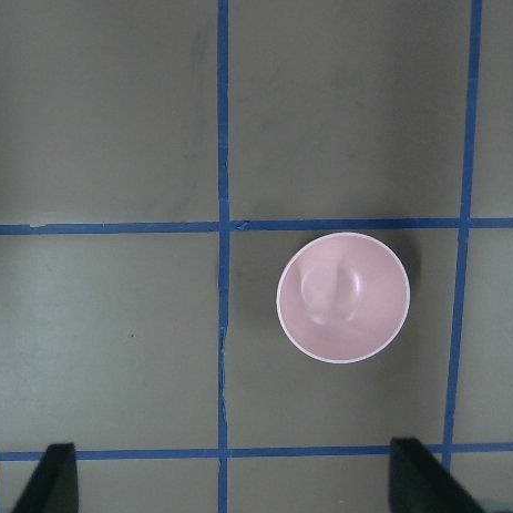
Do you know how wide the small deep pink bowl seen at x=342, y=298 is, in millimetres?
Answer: 118 mm
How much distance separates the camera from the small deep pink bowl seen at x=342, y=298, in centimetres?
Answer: 51.5 cm
